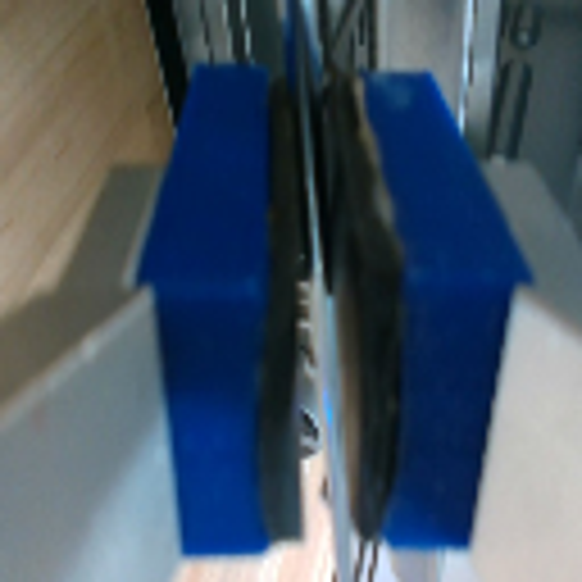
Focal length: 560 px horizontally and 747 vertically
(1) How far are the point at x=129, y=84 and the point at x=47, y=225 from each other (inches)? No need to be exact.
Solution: 2in
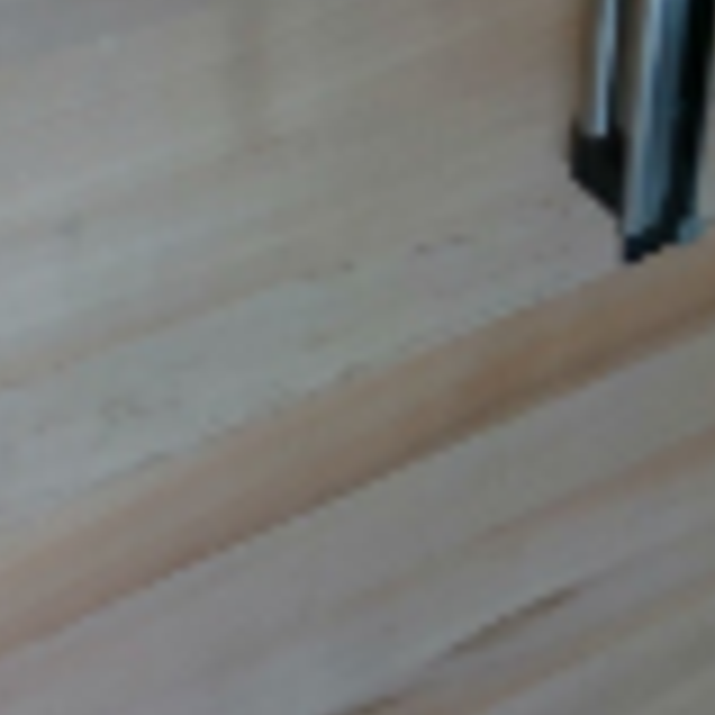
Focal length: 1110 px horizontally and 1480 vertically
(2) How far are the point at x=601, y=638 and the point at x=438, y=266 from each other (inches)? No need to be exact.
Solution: 7in
